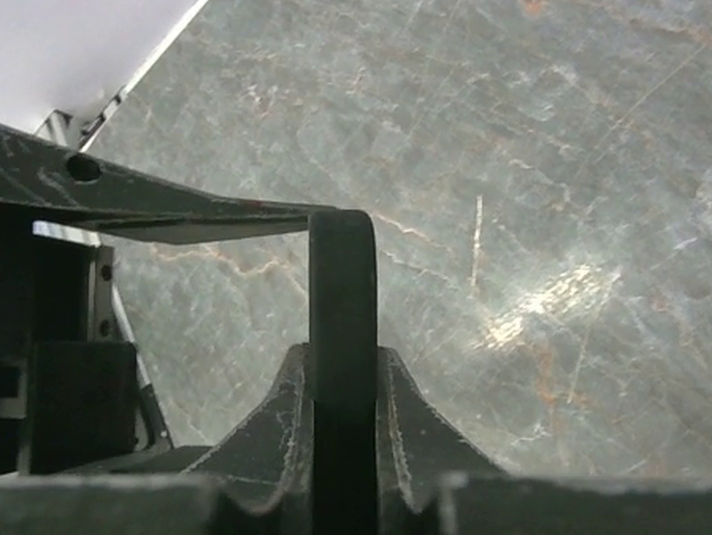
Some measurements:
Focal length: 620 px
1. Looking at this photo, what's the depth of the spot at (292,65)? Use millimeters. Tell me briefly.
Around 527 mm.
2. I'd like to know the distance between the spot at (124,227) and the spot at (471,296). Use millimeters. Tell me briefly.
Straight line: 265 mm.
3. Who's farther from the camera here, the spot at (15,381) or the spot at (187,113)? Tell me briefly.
The spot at (187,113), I'd say.
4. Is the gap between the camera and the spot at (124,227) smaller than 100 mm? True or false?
false
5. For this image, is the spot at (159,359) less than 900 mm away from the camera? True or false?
true
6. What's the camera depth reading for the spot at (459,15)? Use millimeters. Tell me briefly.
448 mm.
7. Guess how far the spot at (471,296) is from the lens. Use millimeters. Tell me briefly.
Somewhere near 409 mm.
